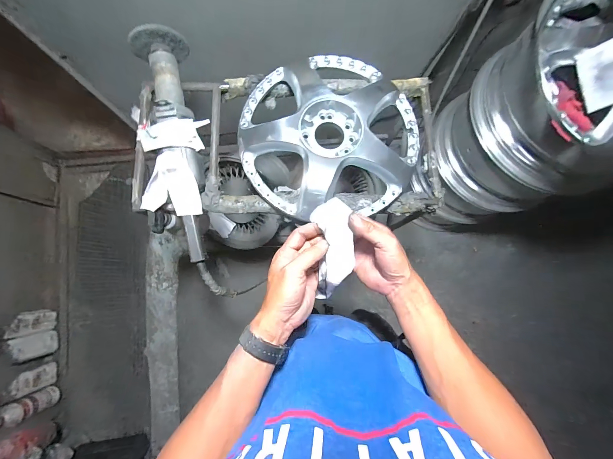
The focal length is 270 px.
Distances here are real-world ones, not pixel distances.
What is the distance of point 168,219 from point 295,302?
430 millimetres

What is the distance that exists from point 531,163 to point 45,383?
1.791 meters

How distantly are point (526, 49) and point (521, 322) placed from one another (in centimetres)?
126.4

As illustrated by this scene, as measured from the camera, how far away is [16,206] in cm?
106.1

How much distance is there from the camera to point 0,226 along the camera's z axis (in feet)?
3.328

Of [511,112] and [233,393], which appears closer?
[233,393]

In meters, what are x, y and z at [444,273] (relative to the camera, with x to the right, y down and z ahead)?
(0.648, 0.208, 1.255)

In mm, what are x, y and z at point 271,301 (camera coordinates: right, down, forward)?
(-45, 92, 341)

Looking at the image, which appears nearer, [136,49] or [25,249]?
[136,49]

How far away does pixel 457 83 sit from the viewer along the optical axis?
37.35 inches

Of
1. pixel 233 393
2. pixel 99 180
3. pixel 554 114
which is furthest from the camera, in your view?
pixel 99 180

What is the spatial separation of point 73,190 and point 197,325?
2.783ft

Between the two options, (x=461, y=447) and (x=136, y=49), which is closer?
(x=461, y=447)

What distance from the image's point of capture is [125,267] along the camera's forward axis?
4.366 feet

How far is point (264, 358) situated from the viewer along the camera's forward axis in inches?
12.82

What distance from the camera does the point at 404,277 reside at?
0.367 m

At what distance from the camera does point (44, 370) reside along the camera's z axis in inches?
41.05

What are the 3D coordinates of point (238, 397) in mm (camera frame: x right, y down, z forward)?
(-81, 201, 318)

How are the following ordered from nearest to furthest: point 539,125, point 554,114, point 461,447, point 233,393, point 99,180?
point 461,447 < point 233,393 < point 554,114 < point 539,125 < point 99,180

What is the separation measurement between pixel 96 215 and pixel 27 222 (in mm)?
231

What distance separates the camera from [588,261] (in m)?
1.280

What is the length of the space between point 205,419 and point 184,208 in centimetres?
40.7

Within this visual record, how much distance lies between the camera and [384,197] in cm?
60.7
